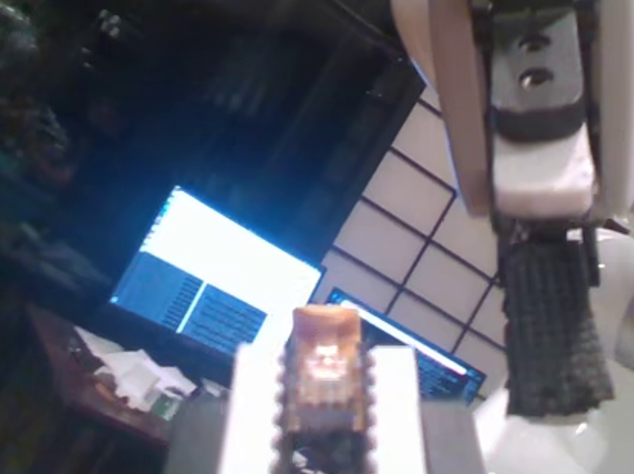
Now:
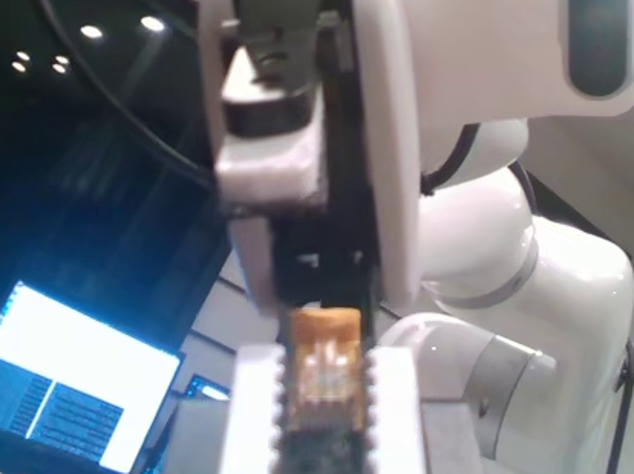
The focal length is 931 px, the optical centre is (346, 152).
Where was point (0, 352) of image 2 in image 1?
[157, 251]
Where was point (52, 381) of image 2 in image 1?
[203, 282]
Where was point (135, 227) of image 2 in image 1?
[283, 143]
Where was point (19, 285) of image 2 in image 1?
[176, 189]
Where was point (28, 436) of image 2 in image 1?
[179, 330]
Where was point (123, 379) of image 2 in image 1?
[267, 287]
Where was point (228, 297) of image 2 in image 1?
[370, 216]
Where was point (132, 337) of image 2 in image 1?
[277, 247]
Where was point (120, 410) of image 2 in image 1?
[263, 315]
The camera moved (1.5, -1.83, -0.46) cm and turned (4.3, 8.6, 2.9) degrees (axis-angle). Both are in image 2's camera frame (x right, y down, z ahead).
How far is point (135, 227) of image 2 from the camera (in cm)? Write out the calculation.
In image 1: (283, 143)
Lens distortion: small
Without the rotation = (283, 143) rotated by (-4.3, -8.6, -2.9) degrees = (141, 221)
Parallax in x = 141 − 135 = 6 px, too small to triangulate
Depth ≈ 294.8 cm
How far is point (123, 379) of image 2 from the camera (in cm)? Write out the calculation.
In image 1: (267, 287)
Lens distortion: small
Without the rotation = (267, 287) rotated by (-4.3, -8.6, -2.9) degrees = (130, 371)
Parallax in y = 371 − 379 = -8 px, too small to triangulate
Depth ≈ 231.3 cm
